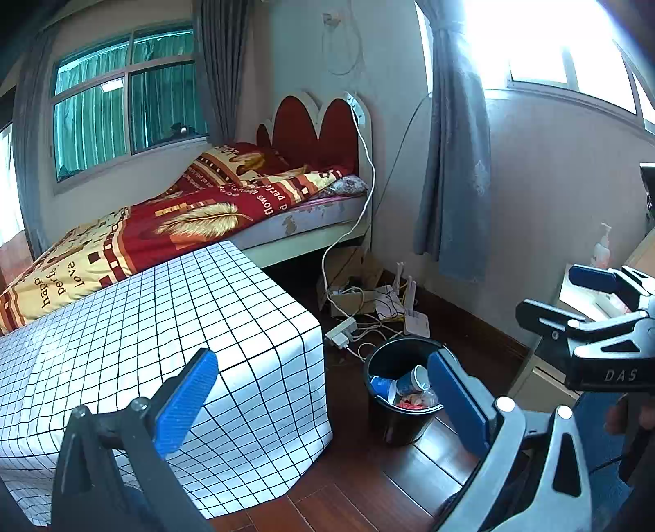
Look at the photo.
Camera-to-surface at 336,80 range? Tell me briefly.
Looks like 103.3 cm.
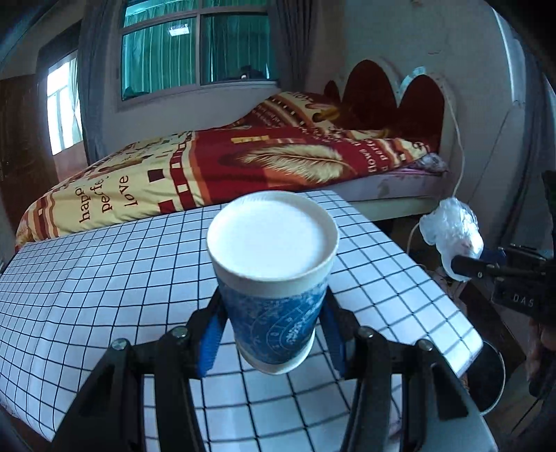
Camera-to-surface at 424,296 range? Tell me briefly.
Looks like 24.7 cm.
